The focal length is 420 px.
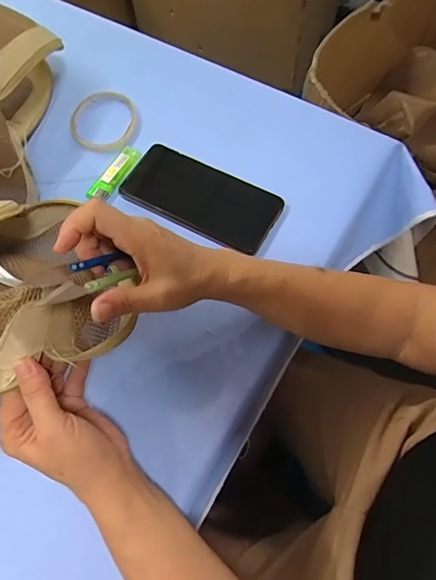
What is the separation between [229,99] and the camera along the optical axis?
21.68 inches

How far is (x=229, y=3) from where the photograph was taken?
1.187m

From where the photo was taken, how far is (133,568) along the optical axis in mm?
284

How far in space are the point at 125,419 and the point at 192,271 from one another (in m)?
0.150

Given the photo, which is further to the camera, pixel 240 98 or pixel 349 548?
pixel 240 98

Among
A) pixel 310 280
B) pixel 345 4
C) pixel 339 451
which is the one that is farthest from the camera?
pixel 345 4

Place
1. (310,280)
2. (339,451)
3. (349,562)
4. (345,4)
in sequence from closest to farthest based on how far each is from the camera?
1. (310,280)
2. (349,562)
3. (339,451)
4. (345,4)

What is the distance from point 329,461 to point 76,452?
0.370 m

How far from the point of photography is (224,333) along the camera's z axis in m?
0.395

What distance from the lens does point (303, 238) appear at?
0.575 m

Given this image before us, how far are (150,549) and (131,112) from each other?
457mm

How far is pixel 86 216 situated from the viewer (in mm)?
285

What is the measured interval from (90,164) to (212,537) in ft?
1.507

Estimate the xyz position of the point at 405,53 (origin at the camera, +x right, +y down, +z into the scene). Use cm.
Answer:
(34.0, -43.0, 76.1)

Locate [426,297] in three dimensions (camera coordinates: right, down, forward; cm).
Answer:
(18.6, 0.6, 37.3)

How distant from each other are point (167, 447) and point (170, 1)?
1.371 metres

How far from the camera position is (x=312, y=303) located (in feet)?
1.159

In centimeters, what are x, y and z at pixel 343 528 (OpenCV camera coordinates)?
(13.1, 25.0, 43.8)

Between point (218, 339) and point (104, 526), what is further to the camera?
point (218, 339)

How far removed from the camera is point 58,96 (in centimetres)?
55.9

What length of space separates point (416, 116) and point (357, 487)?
1.822 feet

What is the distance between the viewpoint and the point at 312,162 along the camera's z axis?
1.768 feet

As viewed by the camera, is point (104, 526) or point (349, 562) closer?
point (104, 526)
